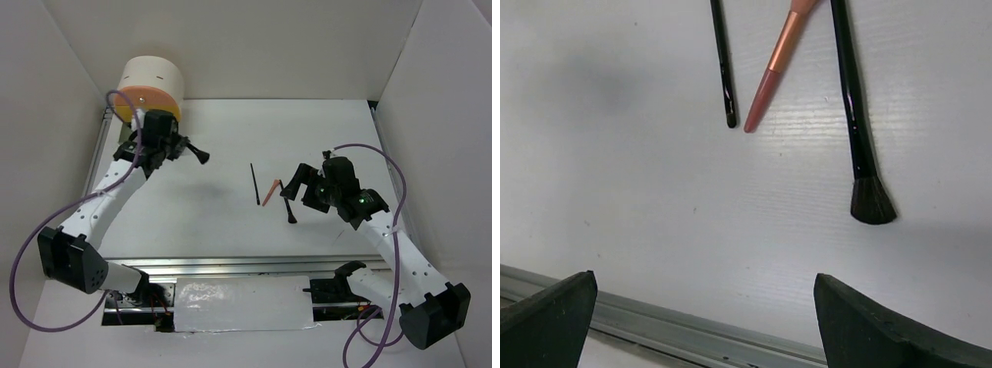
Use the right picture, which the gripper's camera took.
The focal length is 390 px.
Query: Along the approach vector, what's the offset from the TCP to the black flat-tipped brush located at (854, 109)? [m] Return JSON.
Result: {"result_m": 0.145}
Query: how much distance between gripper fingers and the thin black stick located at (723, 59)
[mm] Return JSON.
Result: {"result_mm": 218}
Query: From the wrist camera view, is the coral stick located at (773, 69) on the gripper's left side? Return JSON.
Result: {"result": false}
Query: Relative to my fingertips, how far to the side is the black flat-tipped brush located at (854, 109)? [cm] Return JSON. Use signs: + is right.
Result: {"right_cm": 9.5}
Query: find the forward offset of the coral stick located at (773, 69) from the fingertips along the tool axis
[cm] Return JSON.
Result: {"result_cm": 18.9}
